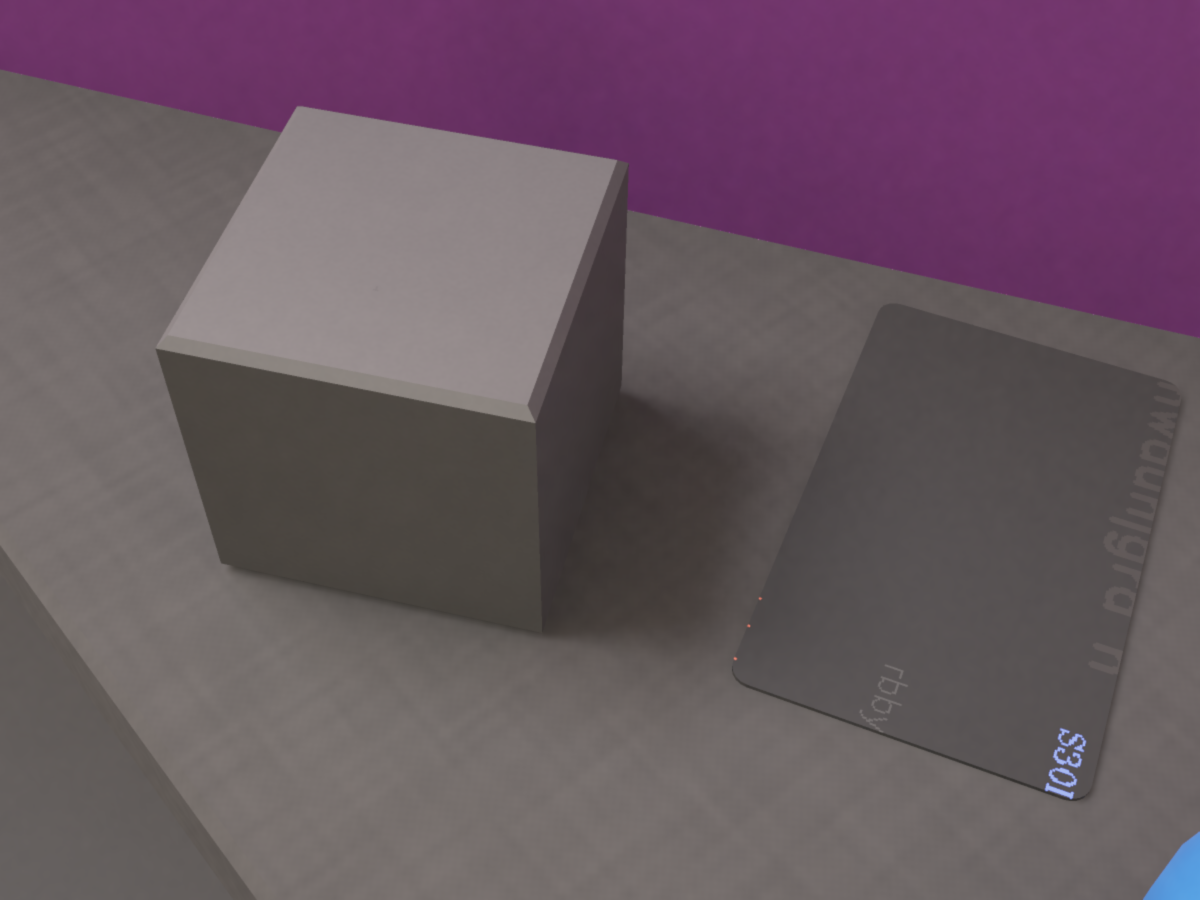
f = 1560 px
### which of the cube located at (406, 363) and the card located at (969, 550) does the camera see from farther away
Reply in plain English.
I think the card.

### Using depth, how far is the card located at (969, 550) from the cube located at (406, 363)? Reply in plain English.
~99 mm

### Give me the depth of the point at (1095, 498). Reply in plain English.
It's 255 mm away.

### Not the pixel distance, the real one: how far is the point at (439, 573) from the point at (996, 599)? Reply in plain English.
Best guess: 86 mm.

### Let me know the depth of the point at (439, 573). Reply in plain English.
Estimated at 231 mm.

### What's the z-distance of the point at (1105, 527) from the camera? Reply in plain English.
Roughly 251 mm.

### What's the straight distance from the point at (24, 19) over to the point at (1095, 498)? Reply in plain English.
Around 224 mm, point to point.

